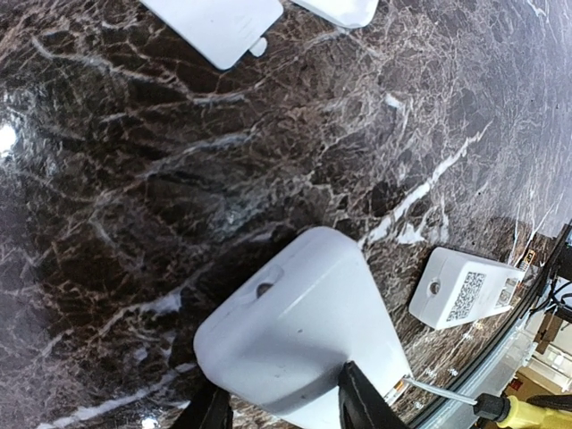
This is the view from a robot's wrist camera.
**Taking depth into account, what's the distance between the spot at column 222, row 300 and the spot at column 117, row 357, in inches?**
about 1.4 inches

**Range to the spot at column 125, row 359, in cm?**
about 7.5 centimeters

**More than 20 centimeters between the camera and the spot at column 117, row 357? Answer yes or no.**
no

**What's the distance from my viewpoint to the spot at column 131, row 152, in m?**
about 0.062 meters

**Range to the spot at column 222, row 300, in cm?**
about 8.5 centimeters

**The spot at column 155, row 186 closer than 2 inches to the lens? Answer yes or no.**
no

